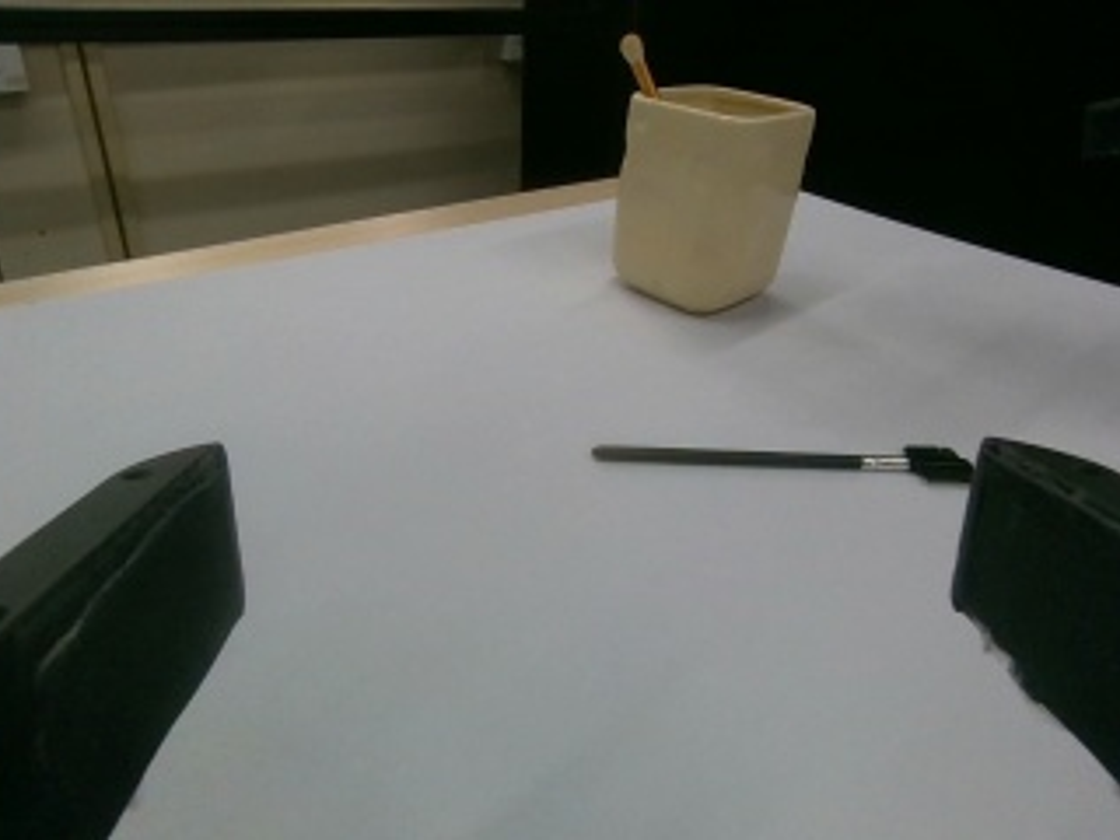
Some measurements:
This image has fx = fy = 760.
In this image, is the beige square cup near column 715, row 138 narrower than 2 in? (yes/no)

no

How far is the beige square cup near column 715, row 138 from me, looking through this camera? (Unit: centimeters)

Close to 38.3 cm.

